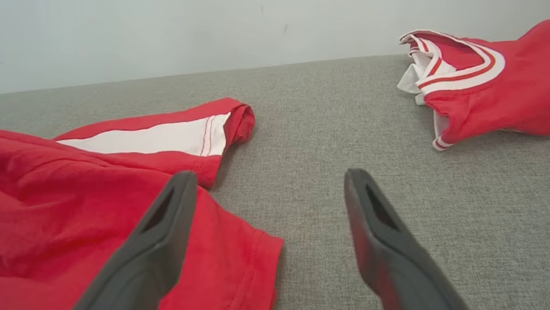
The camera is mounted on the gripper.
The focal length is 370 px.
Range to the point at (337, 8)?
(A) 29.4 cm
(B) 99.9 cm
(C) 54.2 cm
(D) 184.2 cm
C
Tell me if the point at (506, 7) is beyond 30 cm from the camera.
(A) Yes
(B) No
A
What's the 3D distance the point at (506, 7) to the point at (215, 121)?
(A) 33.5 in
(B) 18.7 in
B
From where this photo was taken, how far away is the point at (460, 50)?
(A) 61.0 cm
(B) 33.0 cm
B
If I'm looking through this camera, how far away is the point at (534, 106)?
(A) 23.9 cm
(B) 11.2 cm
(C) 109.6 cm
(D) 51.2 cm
A
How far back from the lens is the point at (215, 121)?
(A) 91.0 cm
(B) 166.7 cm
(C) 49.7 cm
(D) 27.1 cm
D
